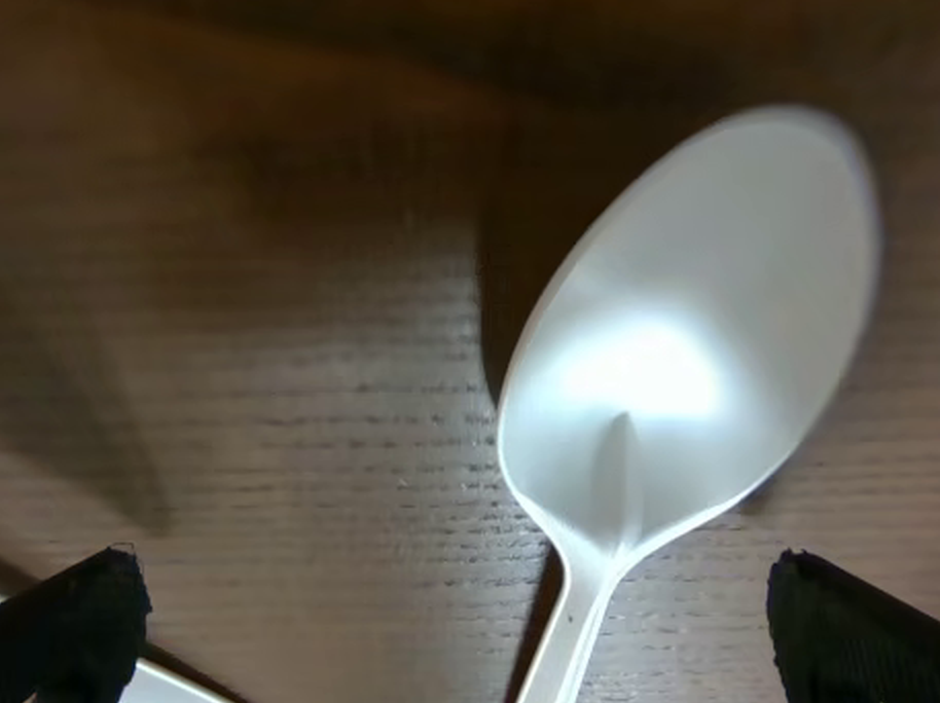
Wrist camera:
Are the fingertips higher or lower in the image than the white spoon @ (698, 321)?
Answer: Lower.
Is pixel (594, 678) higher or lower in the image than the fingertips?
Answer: Lower.
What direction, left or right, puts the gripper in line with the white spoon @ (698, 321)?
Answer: Right.
